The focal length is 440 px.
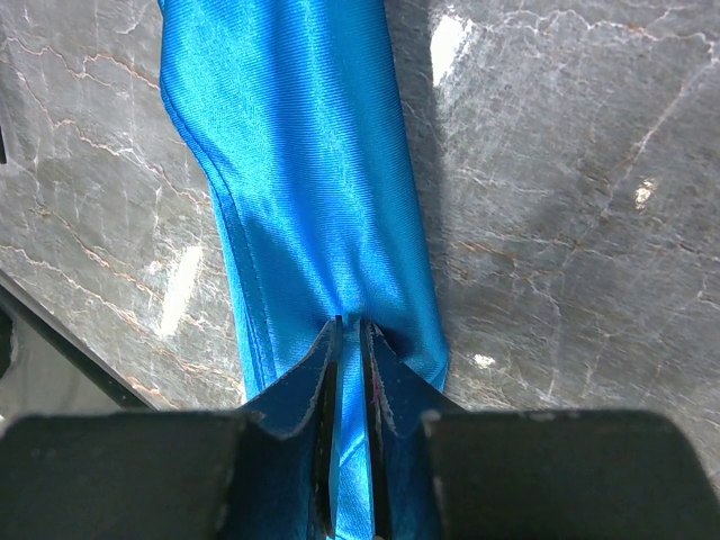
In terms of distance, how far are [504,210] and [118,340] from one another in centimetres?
20.4

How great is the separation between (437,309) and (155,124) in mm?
124

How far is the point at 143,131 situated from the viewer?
169 millimetres

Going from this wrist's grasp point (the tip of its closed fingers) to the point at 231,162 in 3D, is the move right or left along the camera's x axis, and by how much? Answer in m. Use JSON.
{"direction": "left", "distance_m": 0.040}

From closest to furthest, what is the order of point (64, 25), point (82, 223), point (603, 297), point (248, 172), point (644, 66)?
point (644, 66) → point (603, 297) → point (248, 172) → point (64, 25) → point (82, 223)

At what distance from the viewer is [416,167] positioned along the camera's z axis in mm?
129

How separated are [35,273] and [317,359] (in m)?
0.212

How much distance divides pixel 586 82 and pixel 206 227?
13.6 cm

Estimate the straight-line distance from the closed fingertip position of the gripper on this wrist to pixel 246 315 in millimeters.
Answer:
46

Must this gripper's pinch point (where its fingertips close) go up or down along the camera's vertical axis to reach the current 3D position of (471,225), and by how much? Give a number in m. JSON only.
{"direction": "up", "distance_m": 0.034}

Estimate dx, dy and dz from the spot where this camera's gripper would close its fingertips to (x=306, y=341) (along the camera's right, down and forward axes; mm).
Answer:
(-12, -1, -27)

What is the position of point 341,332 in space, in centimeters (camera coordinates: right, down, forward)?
(-0.5, 2.0, 14.5)

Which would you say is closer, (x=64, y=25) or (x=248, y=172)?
(x=248, y=172)

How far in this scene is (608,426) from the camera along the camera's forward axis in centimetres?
3.3

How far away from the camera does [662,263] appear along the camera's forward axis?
110 mm

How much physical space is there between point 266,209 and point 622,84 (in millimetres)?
105

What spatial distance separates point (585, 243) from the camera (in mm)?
116

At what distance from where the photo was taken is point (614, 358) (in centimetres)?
12.4

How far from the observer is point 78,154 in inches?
7.48

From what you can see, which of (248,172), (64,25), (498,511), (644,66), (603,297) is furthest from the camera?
(64,25)

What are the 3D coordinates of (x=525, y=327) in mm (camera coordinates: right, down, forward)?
(50, 17, 132)

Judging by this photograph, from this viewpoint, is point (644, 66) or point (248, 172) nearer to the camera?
point (644, 66)

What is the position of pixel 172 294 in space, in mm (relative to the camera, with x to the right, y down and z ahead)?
(-83, 10, 196)

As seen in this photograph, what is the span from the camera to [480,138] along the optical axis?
0.118m

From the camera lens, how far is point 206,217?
171mm

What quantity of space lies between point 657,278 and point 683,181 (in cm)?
2.5

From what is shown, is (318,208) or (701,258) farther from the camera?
(318,208)
